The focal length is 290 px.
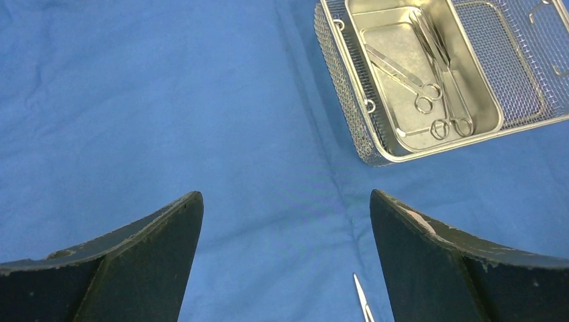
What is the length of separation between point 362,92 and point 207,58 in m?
0.209

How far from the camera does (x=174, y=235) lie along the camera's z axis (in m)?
0.110

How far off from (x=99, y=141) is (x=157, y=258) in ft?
1.015

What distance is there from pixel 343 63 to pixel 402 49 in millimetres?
145

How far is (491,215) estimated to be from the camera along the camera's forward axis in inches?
15.22

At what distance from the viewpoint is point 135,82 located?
1.195 feet

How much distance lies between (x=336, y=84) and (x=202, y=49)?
7.30 inches

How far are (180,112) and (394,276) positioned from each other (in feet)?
1.065

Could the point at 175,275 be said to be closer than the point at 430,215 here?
Yes

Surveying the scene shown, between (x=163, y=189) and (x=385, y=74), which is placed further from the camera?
(x=385, y=74)

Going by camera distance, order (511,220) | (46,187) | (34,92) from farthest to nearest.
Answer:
(511,220) > (34,92) > (46,187)

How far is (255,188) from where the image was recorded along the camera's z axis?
0.353 meters

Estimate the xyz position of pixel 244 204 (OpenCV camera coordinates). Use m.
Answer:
(-0.053, 0.051, 0.346)

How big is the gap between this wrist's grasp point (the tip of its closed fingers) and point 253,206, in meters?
0.205

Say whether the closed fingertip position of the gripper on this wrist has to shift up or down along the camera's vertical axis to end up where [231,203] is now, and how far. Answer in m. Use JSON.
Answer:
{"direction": "down", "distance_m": 0.031}

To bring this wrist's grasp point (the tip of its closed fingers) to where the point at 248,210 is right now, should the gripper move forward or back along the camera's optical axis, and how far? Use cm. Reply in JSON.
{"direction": "forward", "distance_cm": 19.6}

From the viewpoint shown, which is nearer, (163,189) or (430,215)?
(163,189)

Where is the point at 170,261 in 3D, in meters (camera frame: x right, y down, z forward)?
(-0.044, 0.037, 0.107)

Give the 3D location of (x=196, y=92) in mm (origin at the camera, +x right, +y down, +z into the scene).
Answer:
(-119, -90, 372)

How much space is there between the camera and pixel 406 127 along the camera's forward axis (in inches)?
15.53

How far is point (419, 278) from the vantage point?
9.3 cm

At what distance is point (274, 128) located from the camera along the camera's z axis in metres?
0.375

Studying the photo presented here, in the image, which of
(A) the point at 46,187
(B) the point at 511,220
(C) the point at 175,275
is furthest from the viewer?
(B) the point at 511,220

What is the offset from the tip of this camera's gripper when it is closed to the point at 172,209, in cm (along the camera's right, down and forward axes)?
(-4.4, 0.0, -3.5)

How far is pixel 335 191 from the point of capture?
36.5cm

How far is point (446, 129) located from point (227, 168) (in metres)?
0.304

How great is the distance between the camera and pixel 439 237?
0.086 metres
